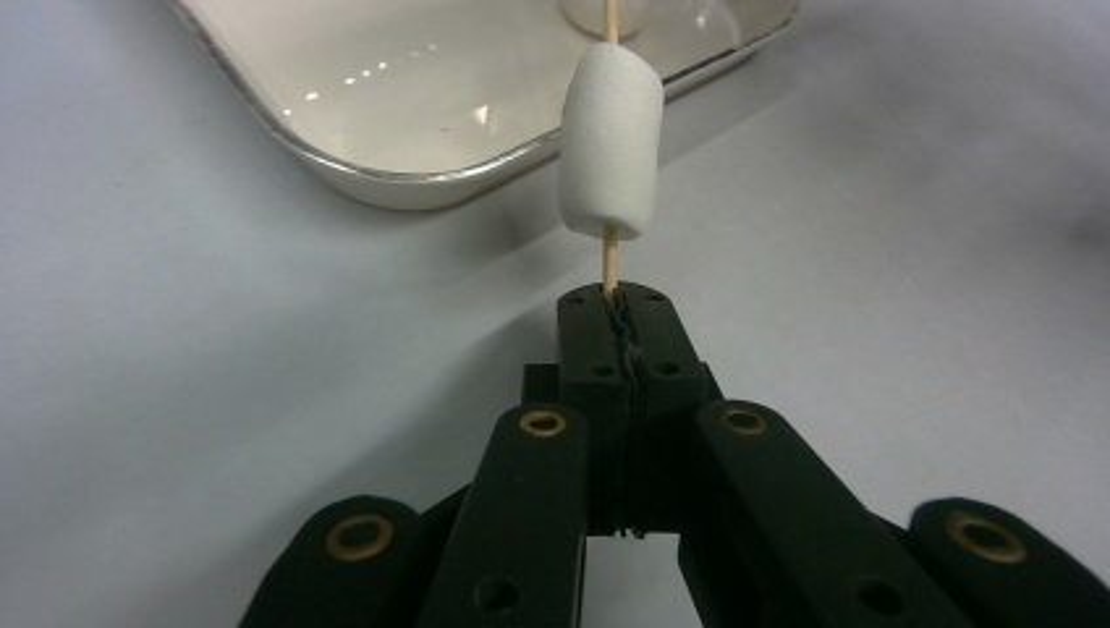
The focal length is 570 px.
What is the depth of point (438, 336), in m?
0.109
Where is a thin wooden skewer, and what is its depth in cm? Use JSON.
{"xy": [611, 228], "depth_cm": 8.4}
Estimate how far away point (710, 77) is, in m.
0.157
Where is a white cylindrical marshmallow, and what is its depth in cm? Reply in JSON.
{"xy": [613, 95], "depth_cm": 7.7}
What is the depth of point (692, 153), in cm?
14.6
